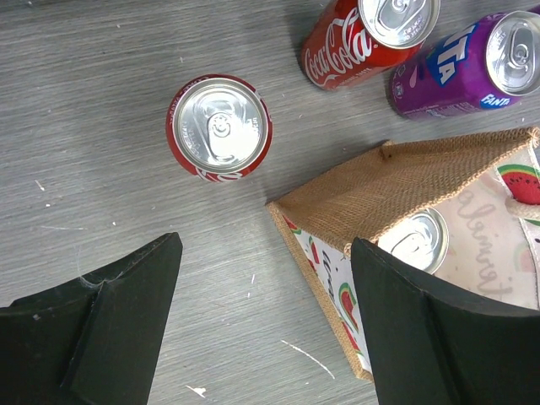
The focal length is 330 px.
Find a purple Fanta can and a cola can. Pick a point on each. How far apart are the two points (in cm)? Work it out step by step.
Purple Fanta can: at (481, 67), depth ≈ 21.7 cm
Cola can: at (218, 126), depth ≈ 18.7 cm
Offset in the image plane ≈ 17.6 cm
Depth offset = 21.7 - 18.7 = 3.0 cm
Straight-line distance = √(offset in the image plane² + depth offset²) = √(17.6² + 3.0²) = 17.9 cm
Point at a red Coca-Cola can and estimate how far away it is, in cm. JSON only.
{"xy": [359, 38], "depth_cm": 20.3}
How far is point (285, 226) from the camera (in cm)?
31.1
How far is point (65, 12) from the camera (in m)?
0.26
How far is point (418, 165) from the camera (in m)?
0.24
